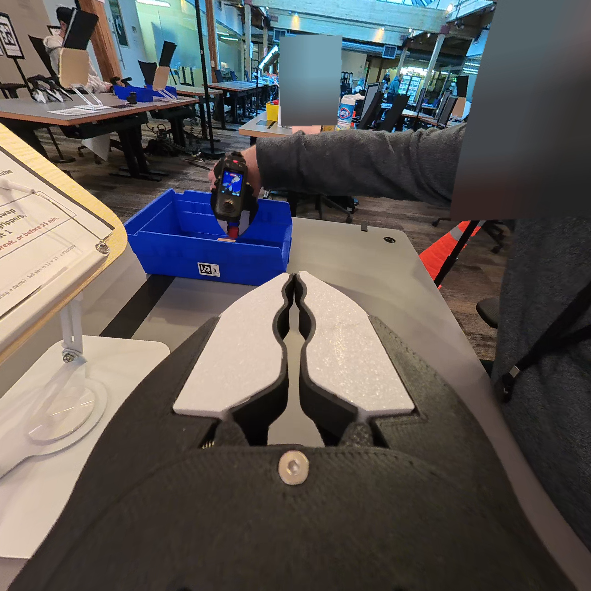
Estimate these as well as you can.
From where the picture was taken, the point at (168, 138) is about 149.9 inches away.
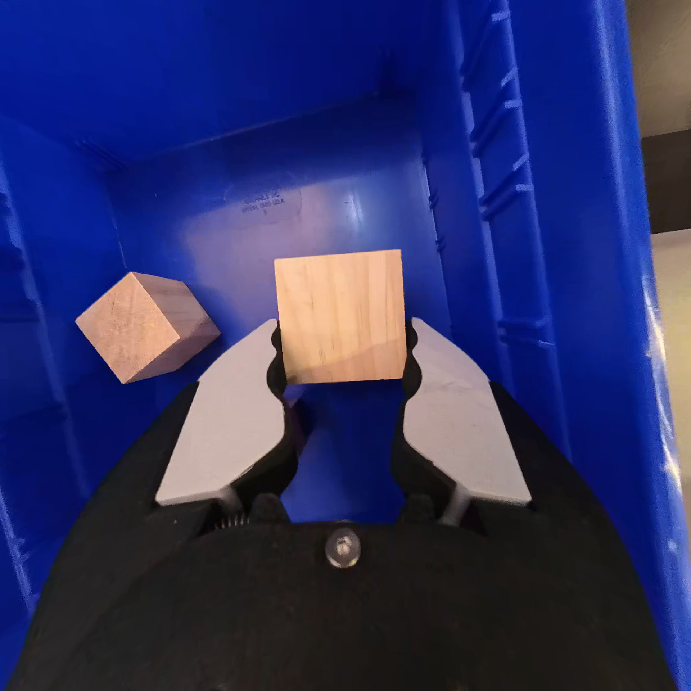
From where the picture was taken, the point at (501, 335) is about 4.4 inches away.
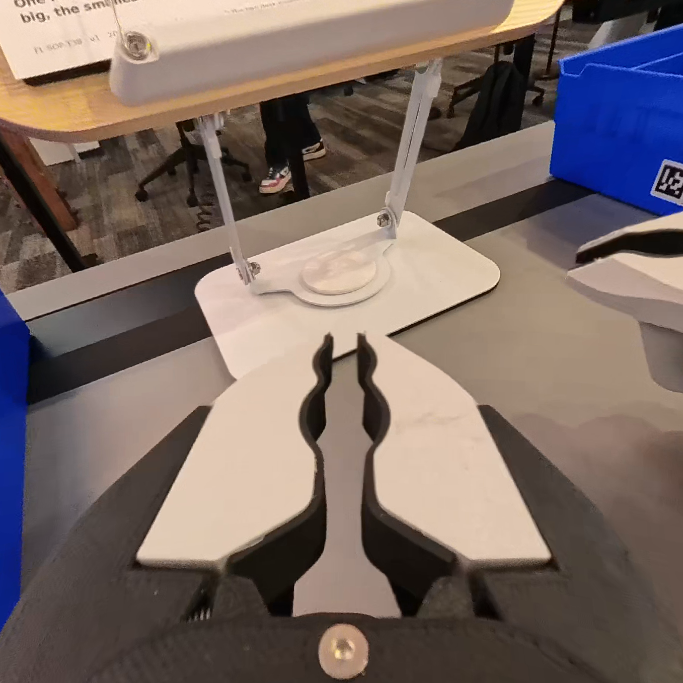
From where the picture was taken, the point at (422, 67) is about 10.3 inches away.
